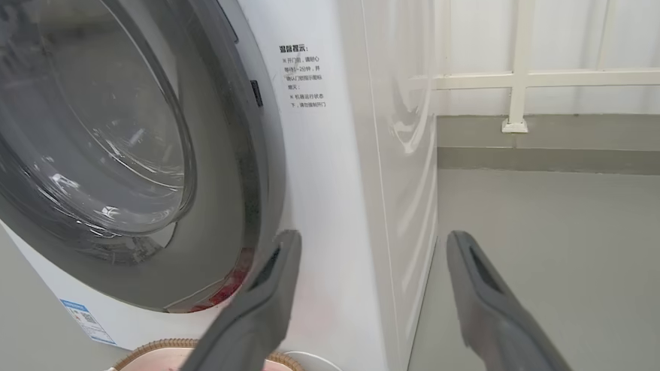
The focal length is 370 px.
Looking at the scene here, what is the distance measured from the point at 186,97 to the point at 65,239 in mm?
322

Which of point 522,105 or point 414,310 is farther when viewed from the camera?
point 522,105

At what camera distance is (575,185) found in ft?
2.88

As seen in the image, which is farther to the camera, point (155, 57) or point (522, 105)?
point (522, 105)

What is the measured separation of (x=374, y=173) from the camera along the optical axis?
0.34 m

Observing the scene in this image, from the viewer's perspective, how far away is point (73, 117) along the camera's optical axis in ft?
1.62

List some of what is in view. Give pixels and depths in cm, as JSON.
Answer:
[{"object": "white railing", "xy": [520, 23], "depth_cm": 88.5}, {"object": "low grey kerb", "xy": [633, 145], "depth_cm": 88.5}]

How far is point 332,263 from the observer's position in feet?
1.22

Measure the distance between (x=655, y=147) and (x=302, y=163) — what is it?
1006mm

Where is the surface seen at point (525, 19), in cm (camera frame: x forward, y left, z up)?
(87.6, -48.5, 41.5)

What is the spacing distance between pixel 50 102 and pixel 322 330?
0.45 meters

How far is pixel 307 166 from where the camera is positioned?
1.056 ft

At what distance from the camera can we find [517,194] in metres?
0.89

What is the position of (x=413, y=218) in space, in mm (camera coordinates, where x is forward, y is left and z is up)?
(527, -120, -47)

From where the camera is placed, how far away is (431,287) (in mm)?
690

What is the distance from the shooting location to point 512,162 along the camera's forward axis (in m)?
0.98

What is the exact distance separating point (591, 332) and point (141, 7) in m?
0.71

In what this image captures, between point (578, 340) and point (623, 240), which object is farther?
point (623, 240)
